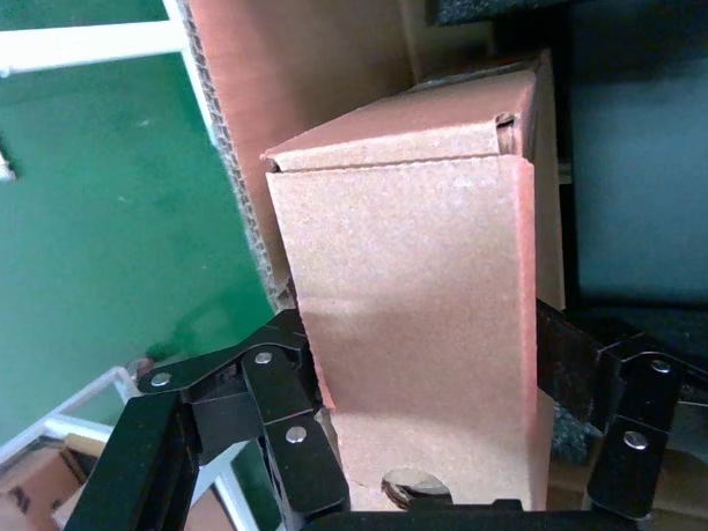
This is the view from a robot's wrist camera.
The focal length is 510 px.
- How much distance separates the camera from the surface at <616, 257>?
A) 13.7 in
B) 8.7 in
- A)
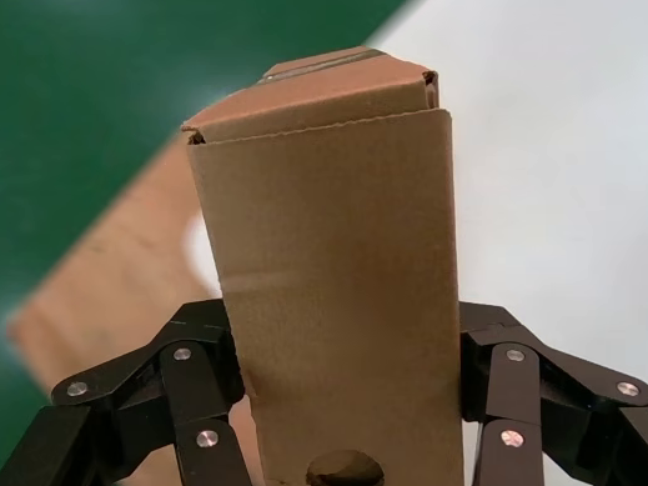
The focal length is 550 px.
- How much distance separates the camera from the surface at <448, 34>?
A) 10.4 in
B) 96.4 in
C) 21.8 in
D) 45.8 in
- C)
